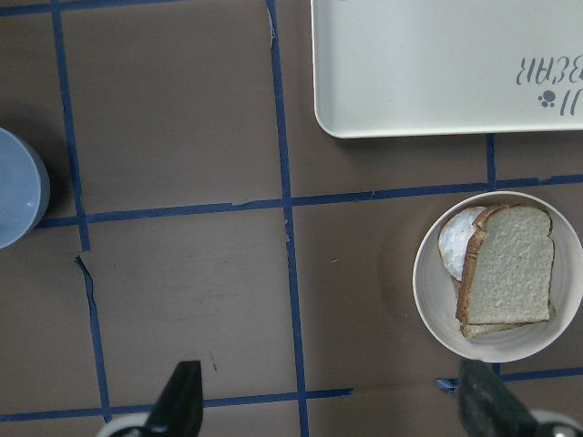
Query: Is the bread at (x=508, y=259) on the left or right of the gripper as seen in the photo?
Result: Right.
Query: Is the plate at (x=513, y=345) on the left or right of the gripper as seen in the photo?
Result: Right.
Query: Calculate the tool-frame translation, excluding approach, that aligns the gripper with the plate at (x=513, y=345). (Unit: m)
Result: 0.246 m right; 0.130 m down.
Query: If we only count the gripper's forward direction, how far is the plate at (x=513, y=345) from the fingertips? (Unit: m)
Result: 0.331 m.
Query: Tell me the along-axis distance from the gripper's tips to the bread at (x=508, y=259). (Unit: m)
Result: 0.306 m.
